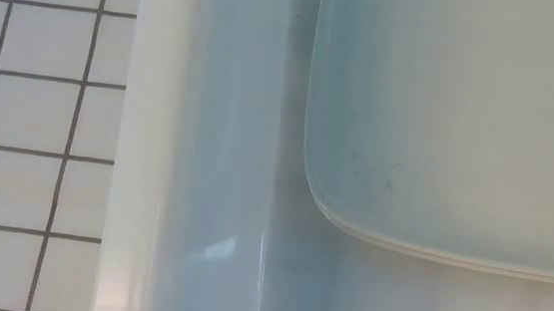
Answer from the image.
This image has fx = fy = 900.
The camera sees the surface at [540, 171] at a depth of 17 in.
The camera is separated from the surface at [57, 61] by 19 in.
The estimated depth of the surface at [257, 11] from the camera is 16 in.
The depth of the surface at [72, 162] is 18 in.
